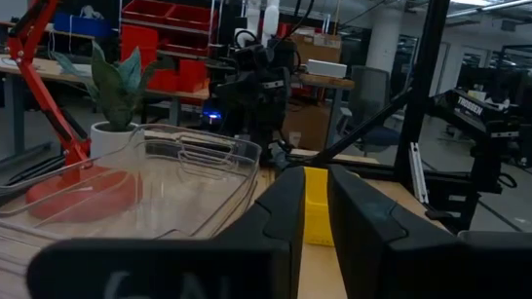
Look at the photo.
Q1. Would the gripper still be short of the yellow basket near (319, 236) after advancing 140 millimetres in the direction it points? Return a boolean.
A1. true

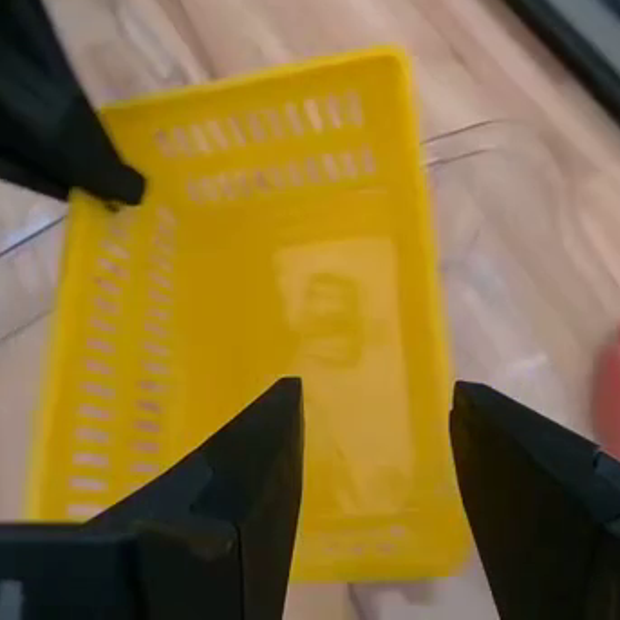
Q2. Would the gripper still be short of the yellow basket near (250, 282) after advancing 80 millimetres in the direction it points? Return a boolean.
A2. true

